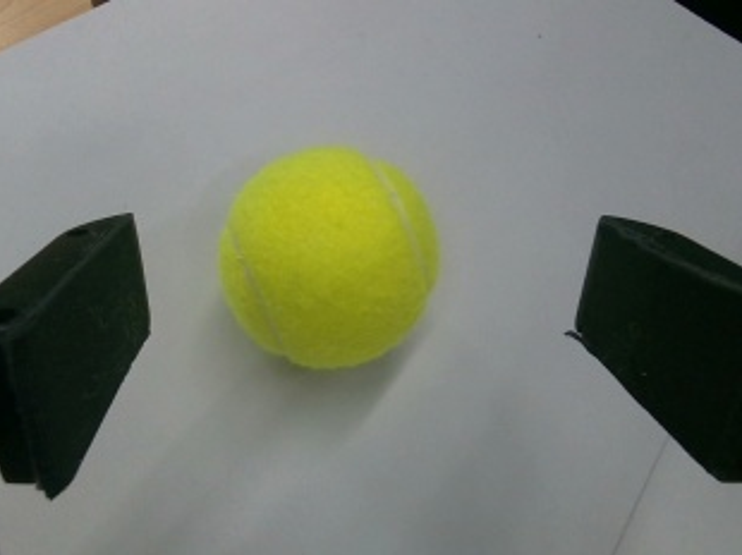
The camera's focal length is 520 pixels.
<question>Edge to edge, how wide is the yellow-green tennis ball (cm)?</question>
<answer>6.1 centimeters.</answer>
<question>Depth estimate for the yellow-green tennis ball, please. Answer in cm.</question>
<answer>13.1 centimeters.</answer>
